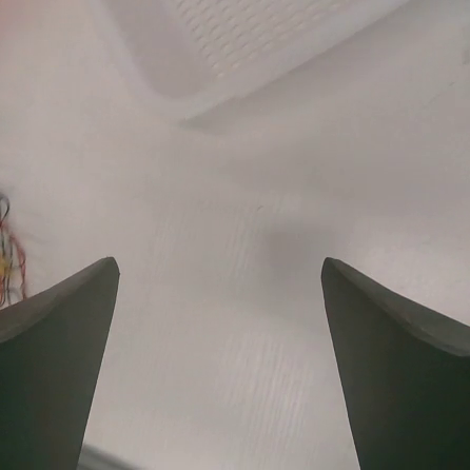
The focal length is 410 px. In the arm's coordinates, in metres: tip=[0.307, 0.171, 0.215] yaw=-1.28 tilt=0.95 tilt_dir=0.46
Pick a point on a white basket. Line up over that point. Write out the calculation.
White basket: at (201, 33)
Going straight down, the gripper lands at: (281, 252)
Offset right in the picture ≈ -0.064 m
Offset up in the picture ≈ 0.190 m
Picture right, in the arm's axes = (cos(yaw), sin(yaw)) = (cos(-1.28), sin(-1.28)) = (0.287, -0.958)
Picture up, in the arm's axes = (-sin(yaw), cos(yaw)) = (0.958, 0.287)
Move = offset right × picture right + offset up × picture up = -0.064 × (0.287, -0.958) + 0.190 × (0.958, 0.287) = (0.164, 0.116) m
Goal = tip + move = (0.307, 0.171) + (0.164, 0.116) = (0.471, 0.287) m
Length of the move = √(0.164² + 0.116²) = 0.201 m
Lined up before the move (within 0.02 m)? 0.201 ≥ 0.02, so no
